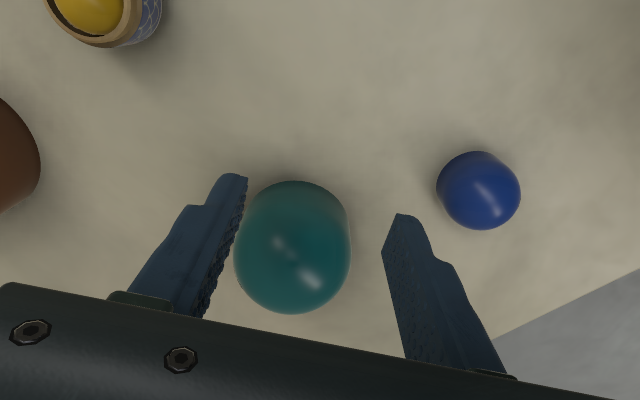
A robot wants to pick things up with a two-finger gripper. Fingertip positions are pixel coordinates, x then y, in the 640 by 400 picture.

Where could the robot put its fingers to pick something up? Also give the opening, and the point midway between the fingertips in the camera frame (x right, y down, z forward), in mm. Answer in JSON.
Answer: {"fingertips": [[429, 217], [519, 151]], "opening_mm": 65, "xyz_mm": [93, -8, 233]}

